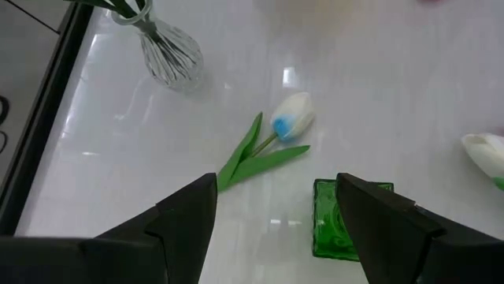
How about the white tulip at x=293, y=117, does it exceed 1 inch across? Yes or no?
Yes
How far are the white tulip at x=293, y=117 and the stem at x=272, y=137 from each other? In inches, please. Reply in plain English.
The real-world distance between the white tulip at x=293, y=117 and the stem at x=272, y=137 is approximately 1.2 inches.
How far away from the viewer does the vase at x=170, y=48 sit? In inches, please. Reply in plain English.
The z-distance from the camera to the vase at x=170, y=48 is 9.9 inches.
Range to the white tulip at x=293, y=117? In inches, please. Reply in plain English.
The distance between the lens and the white tulip at x=293, y=117 is 9.4 inches.
